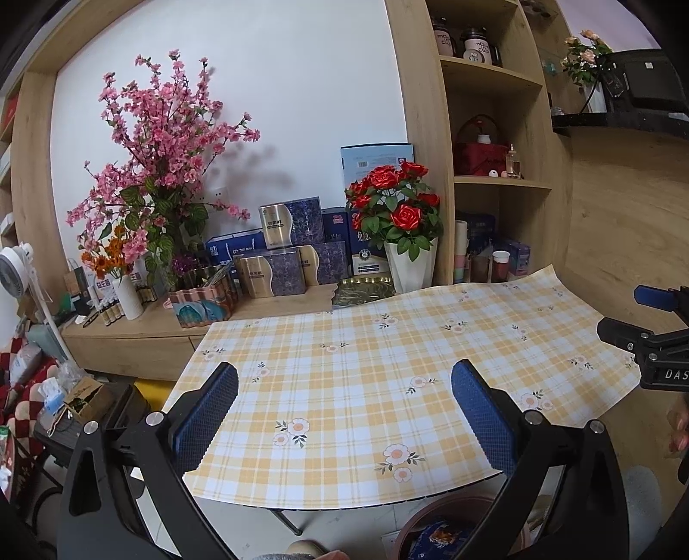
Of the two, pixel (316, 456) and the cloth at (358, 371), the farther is the cloth at (358, 371).
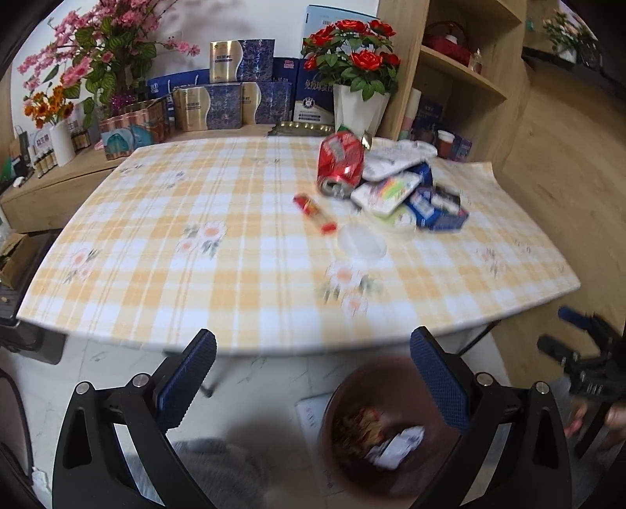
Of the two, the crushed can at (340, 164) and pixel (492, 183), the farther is pixel (492, 183).
